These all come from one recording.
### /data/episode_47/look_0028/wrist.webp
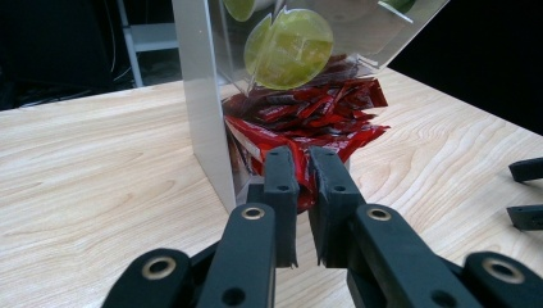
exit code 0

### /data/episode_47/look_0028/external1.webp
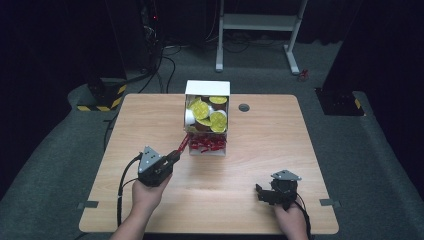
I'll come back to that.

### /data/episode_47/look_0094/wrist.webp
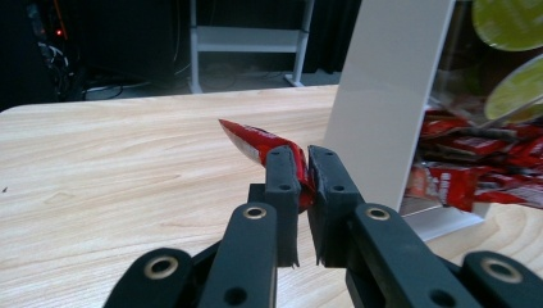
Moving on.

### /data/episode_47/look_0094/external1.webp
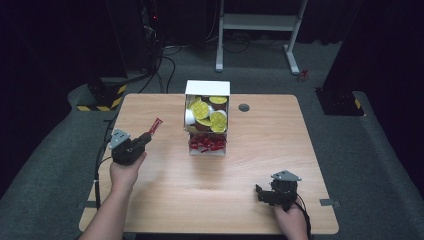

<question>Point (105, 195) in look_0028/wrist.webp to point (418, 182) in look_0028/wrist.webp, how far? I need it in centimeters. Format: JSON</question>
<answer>{"result_cm": 33.8}</answer>
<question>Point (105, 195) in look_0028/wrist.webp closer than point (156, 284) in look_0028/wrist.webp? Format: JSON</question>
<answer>{"result": false}</answer>
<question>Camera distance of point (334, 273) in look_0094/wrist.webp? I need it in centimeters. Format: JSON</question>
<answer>{"result_cm": 22.2}</answer>
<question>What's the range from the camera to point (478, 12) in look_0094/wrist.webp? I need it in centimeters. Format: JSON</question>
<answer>{"result_cm": 15.5}</answer>
